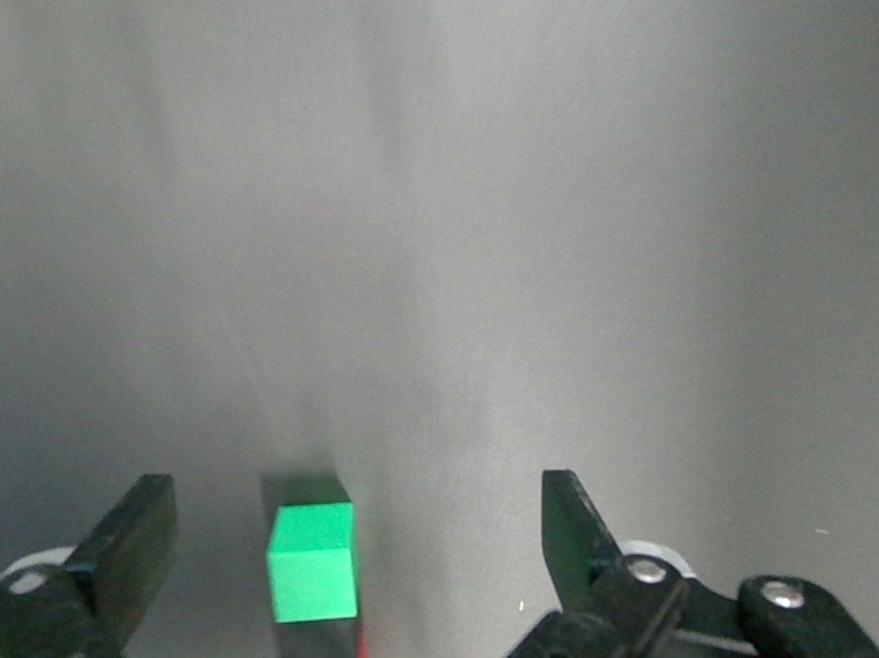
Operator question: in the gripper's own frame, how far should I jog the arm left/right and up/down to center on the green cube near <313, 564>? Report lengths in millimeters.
26 mm left, 65 mm down.
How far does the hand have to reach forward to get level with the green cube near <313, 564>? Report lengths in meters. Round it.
0.09 m.
